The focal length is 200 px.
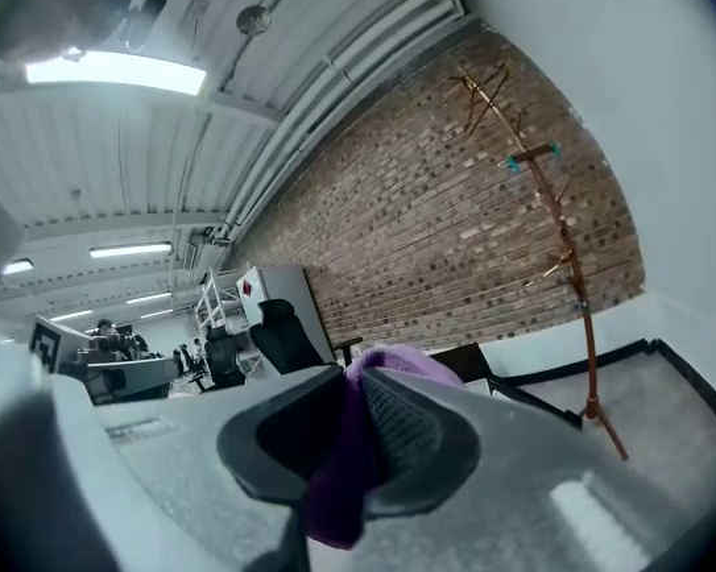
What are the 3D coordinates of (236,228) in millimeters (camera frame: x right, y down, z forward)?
(-1816, -834, 2612)

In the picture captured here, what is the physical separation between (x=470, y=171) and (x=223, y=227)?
3.015 m

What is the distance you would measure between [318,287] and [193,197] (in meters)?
2.139

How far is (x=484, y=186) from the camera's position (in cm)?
101.4

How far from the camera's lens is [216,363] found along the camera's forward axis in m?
2.093

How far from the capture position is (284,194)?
2139 mm

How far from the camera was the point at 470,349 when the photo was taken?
3.200 feet

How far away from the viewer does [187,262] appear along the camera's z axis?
10.442 feet

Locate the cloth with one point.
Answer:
[356,456]

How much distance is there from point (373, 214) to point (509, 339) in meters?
1.323

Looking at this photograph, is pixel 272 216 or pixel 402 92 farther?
pixel 272 216

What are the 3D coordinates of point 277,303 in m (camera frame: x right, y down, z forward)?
(-0.571, 0.132, 1.359)

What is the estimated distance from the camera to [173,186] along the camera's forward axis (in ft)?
5.562

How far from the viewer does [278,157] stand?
1.653 metres

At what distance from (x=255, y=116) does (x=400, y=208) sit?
4.913 ft

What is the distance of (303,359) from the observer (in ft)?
4.363

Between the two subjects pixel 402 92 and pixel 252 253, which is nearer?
pixel 402 92

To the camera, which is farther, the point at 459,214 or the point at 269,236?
the point at 269,236
